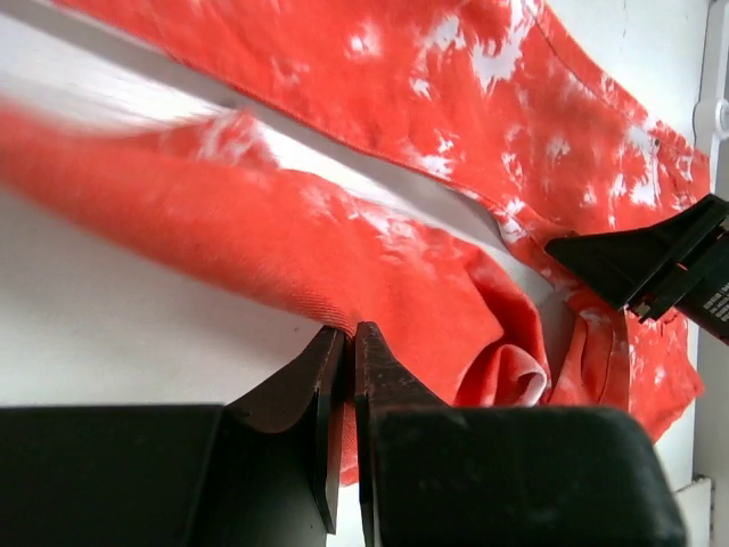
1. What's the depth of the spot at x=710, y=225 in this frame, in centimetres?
29.9 cm
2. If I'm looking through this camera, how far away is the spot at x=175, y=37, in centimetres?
21.7 cm
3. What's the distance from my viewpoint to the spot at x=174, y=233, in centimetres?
19.2 cm
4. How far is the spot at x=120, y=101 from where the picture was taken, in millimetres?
210 mm
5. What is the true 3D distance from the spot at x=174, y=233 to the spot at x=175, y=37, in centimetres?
10.3 cm
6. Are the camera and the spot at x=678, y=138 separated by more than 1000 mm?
no
